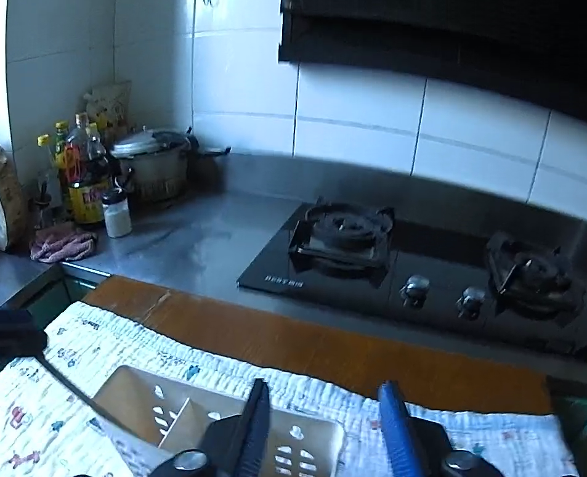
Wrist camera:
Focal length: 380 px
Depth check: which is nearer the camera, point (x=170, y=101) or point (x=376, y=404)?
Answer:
point (x=376, y=404)
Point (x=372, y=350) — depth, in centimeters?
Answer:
52.2 centimetres
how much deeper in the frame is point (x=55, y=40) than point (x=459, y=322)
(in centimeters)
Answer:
23.2 centimetres
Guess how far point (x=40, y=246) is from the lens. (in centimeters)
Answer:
75.5 centimetres
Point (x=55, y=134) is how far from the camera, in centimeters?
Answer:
87.9 centimetres
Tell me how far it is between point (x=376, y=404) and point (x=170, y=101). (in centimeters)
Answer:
105.1 centimetres
